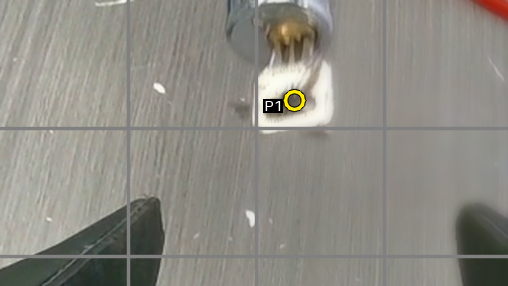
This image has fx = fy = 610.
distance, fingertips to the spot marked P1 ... 3.4cm
